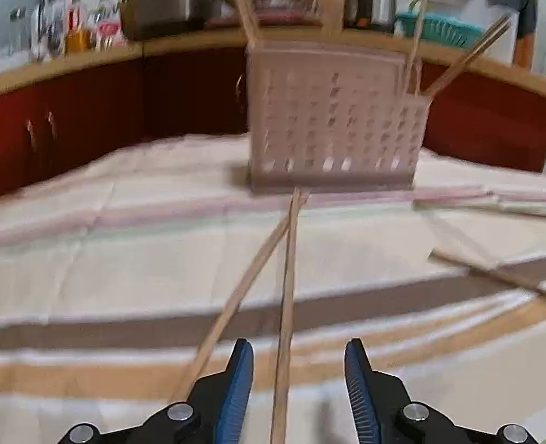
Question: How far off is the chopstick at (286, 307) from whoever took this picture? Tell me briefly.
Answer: The z-distance from the camera to the chopstick at (286, 307) is 19.5 cm.

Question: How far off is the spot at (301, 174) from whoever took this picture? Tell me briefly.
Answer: The z-distance from the camera to the spot at (301, 174) is 32.0 cm.

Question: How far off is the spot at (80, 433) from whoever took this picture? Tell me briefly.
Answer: The z-distance from the camera to the spot at (80, 433) is 6.1 cm.

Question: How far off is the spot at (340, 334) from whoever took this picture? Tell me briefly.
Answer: The z-distance from the camera to the spot at (340, 334) is 17.6 cm.

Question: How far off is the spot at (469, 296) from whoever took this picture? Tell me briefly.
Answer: The z-distance from the camera to the spot at (469, 296) is 20.0 cm.

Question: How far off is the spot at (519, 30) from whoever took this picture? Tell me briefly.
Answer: The z-distance from the camera to the spot at (519, 30) is 76.4 cm.

